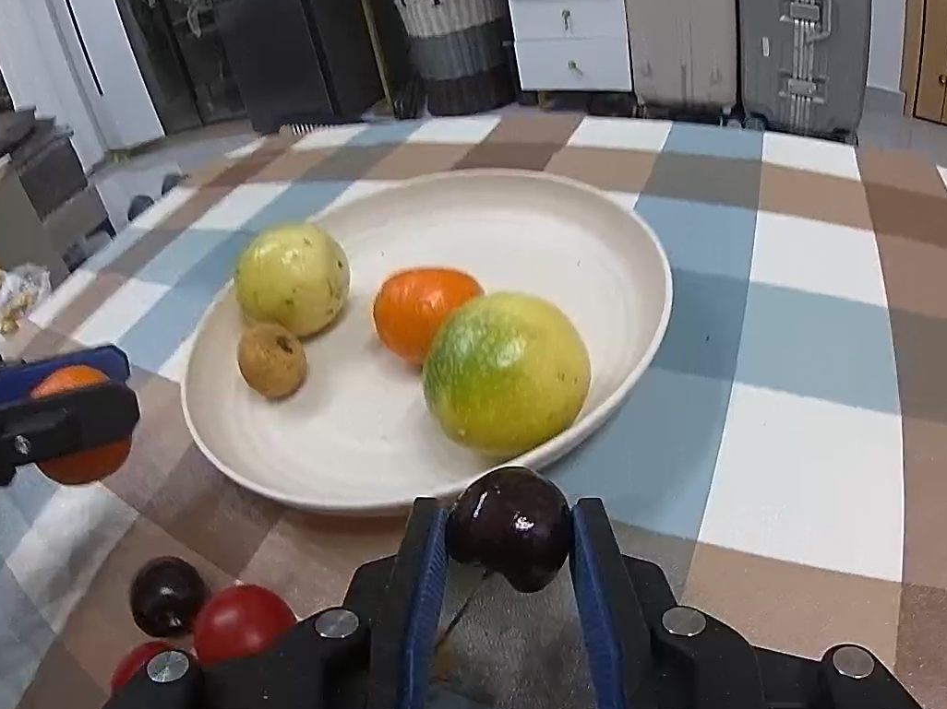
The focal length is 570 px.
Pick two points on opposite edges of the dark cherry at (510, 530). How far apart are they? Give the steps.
True span ≈ 2.4 cm
Edge pixels: (490, 571), (538, 474)
Span in pixels = √((538 − 490)² + (571 − 474)²) = 108 px
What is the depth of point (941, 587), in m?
0.132
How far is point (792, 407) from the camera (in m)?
0.194
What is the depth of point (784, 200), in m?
0.297
